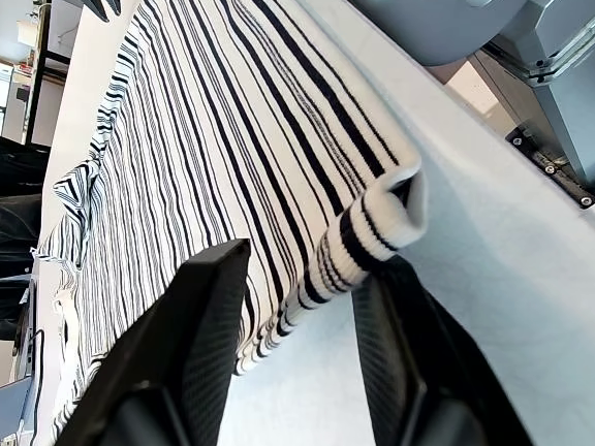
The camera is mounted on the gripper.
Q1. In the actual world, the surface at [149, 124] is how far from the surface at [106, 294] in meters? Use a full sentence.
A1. The direct distance between the surface at [149, 124] and the surface at [106, 294] works out to 0.150 m.

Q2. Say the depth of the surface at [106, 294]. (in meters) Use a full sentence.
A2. Measured from the camera, the surface at [106, 294] is 0.276 m away.

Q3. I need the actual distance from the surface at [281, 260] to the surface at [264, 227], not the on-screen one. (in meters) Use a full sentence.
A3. Measured in 3D, the distance from the surface at [281, 260] to the surface at [264, 227] is 0.017 m.

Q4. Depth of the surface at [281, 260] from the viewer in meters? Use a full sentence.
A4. In this image, the depth of the surface at [281, 260] is roughly 0.120 m.

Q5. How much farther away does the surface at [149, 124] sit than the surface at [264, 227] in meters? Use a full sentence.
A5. How much farther the surface at [149, 124] is than the surface at [264, 227] from the camera: 0.118 m.

